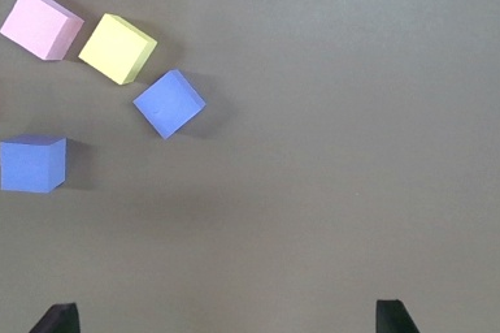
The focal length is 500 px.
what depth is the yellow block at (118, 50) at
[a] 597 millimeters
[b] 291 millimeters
a
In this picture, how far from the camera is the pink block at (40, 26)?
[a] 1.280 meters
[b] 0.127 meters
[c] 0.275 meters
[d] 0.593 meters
d
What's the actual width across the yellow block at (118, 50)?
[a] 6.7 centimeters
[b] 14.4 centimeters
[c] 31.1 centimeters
a
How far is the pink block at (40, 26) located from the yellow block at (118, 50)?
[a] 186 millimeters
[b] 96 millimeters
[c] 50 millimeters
b
